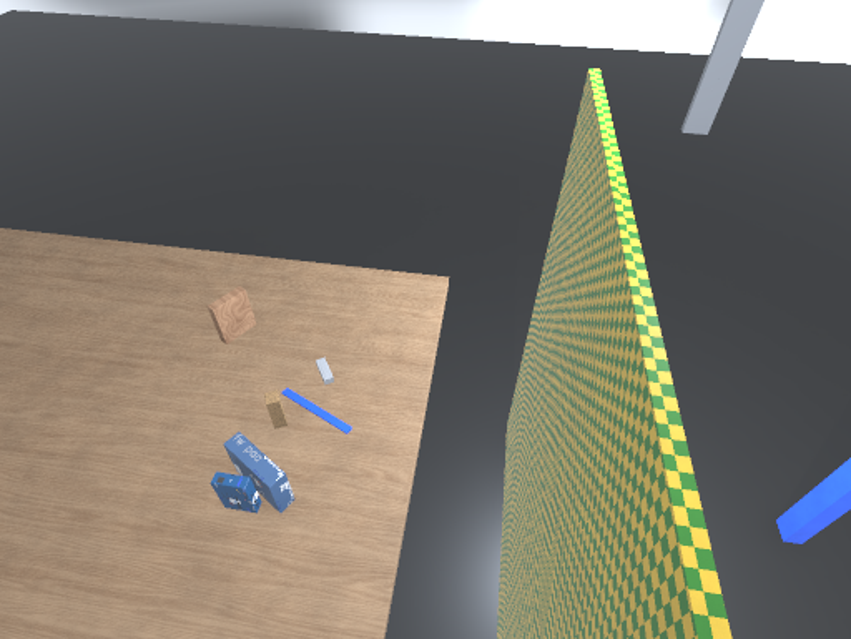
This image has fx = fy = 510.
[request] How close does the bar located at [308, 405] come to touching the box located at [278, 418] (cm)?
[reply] 3.4
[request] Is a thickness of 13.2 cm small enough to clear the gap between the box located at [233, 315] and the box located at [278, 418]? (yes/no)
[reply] Yes
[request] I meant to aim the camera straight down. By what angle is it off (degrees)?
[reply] 44
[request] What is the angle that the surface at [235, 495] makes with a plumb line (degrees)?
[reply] 1
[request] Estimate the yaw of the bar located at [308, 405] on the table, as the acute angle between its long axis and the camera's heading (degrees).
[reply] 58
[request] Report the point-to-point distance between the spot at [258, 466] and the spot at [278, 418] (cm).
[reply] 15.1
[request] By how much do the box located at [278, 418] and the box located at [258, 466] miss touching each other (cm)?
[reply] 7.1
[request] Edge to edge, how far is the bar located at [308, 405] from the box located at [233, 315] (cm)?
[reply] 19.9
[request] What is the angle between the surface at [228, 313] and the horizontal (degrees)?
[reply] 89
